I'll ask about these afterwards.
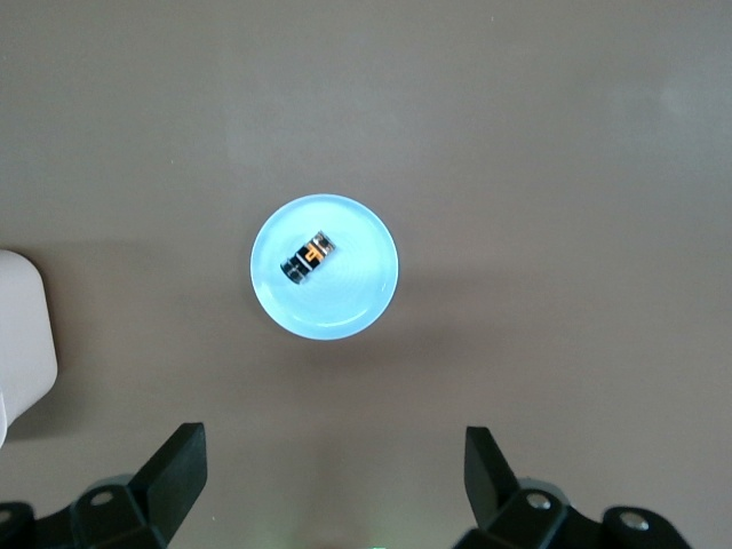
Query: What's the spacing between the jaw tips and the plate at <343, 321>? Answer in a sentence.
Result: The plate at <343, 321> sits 42.1 cm from the gripper's fingertips.
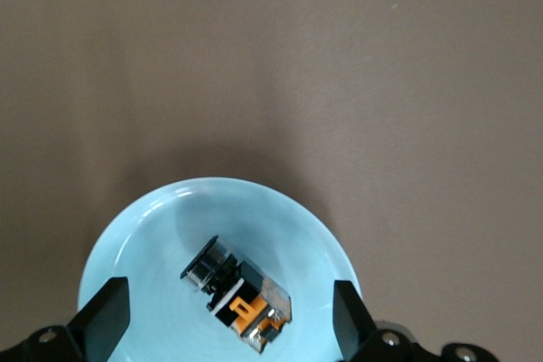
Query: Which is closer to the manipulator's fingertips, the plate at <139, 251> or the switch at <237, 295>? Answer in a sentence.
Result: The jaws are nearer to one of the plate at <139, 251> and the switch at <237, 295>, namely the switch.
